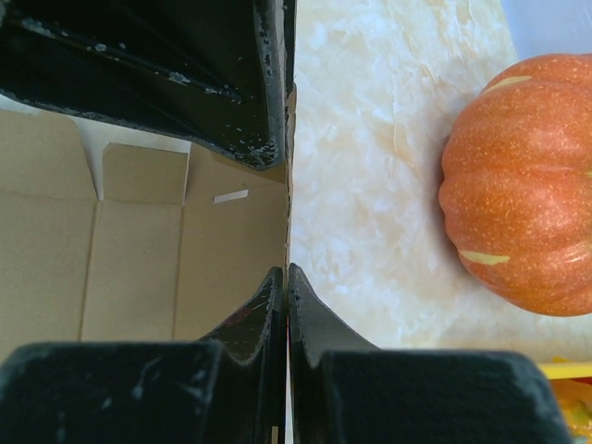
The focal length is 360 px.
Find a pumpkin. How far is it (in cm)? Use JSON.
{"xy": [514, 196], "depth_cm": 26.2}
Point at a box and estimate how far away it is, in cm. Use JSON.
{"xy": [154, 261], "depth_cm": 22.9}
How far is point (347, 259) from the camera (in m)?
0.30
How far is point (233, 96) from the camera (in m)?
0.09
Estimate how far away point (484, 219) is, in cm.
27.9
